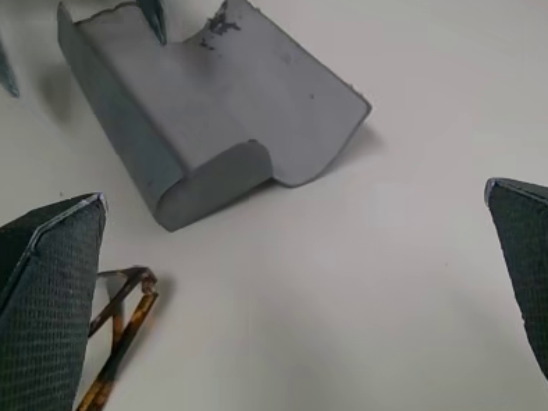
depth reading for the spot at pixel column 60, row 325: 7.7 centimetres.
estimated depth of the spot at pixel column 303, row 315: 21.5 centimetres.
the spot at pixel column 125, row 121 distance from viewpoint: 25.0 centimetres.
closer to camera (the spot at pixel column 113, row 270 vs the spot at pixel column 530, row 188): The spot at pixel column 530, row 188.
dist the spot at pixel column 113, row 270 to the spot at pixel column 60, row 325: 14.5 centimetres.
